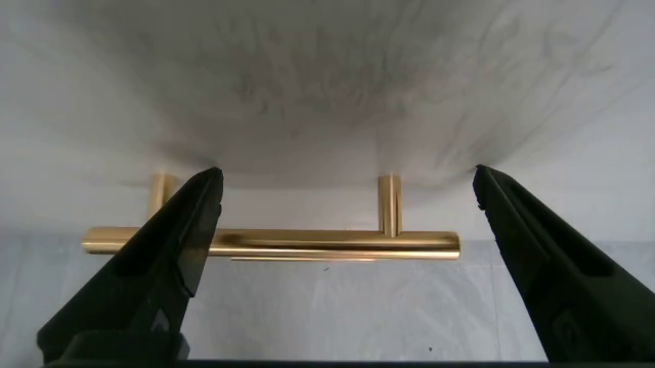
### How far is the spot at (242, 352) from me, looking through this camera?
I'd estimate 52 cm.

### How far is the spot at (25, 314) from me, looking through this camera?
I'd estimate 53 cm.

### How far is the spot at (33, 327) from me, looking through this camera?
I'd estimate 53 cm.

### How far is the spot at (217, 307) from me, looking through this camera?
I'd estimate 54 cm.

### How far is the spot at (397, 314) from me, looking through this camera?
I'd estimate 54 cm.

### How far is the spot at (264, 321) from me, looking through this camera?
I'd estimate 53 cm.

